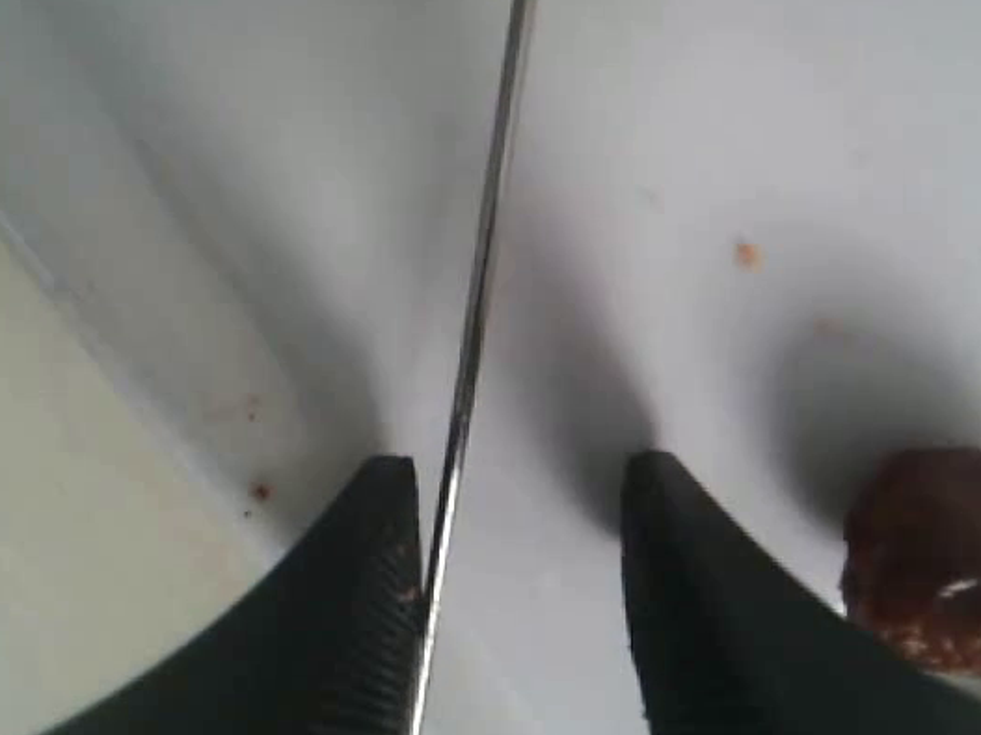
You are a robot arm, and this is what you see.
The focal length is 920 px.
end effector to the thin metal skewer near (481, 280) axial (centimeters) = 0.6
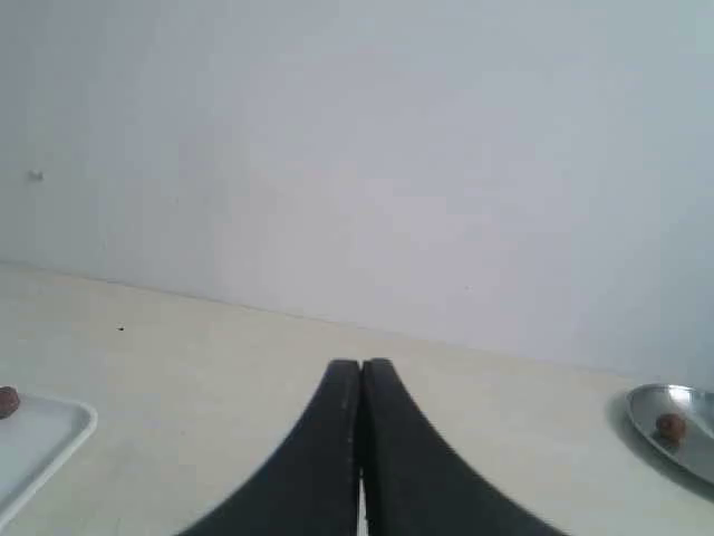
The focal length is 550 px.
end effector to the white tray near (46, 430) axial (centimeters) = 25.1
